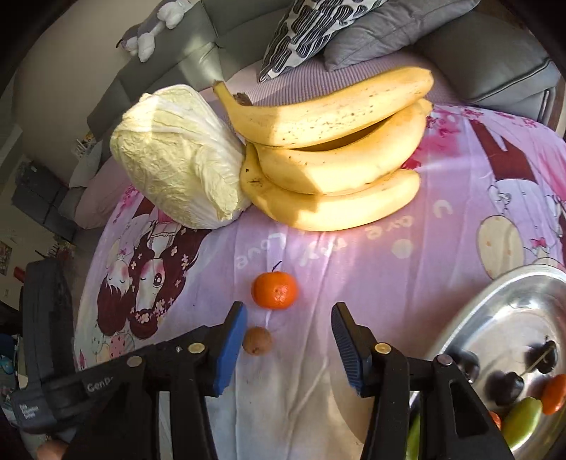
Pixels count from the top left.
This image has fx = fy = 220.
### Could you check if the small brown fruit located at (256, 340) is closer to the camera than 100 mm? Return a boolean.
false

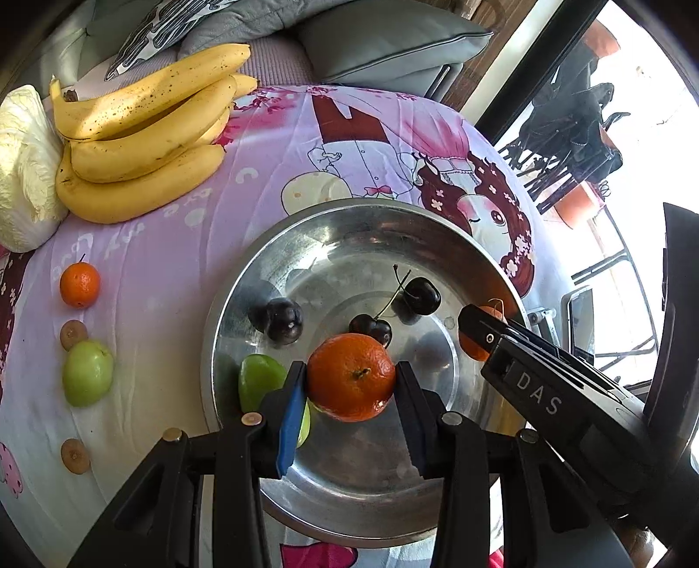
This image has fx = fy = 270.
### Could you check if the steel bowl located at (305, 227) is closer to the camera than 300 mm? Return a boolean.
true

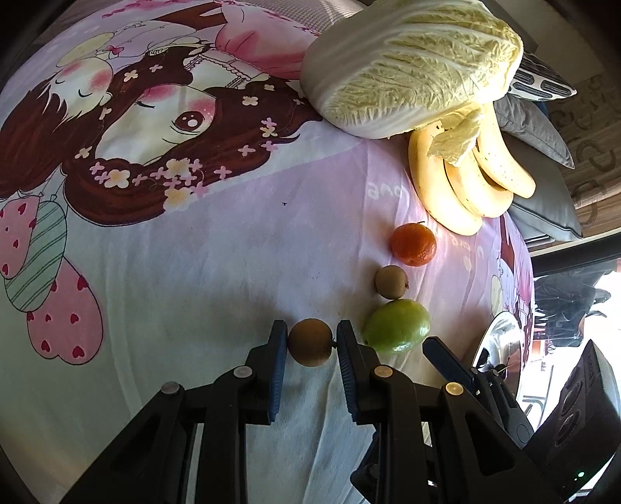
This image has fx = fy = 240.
### Could you check if the brown fruit located at (310, 341) is closer to the camera than 200 mm? Return a boolean.
true

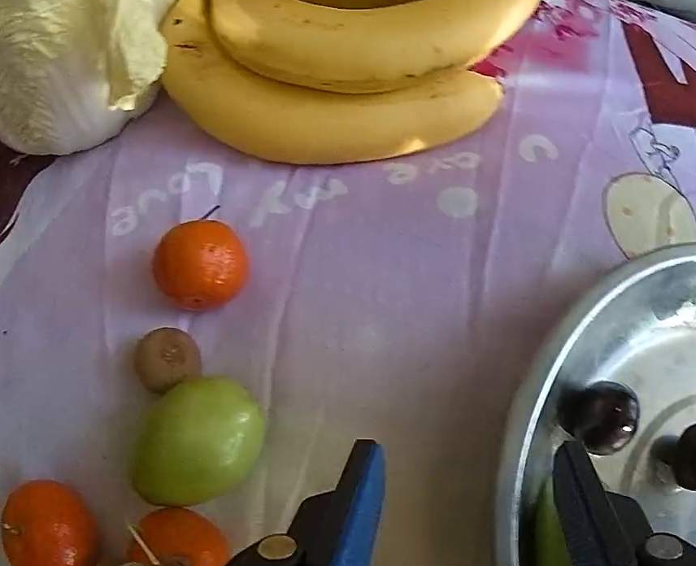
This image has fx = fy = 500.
### Could you check if the green fruit located at (554, 561) is closer to the camera than 100 mm? Return a boolean.
false

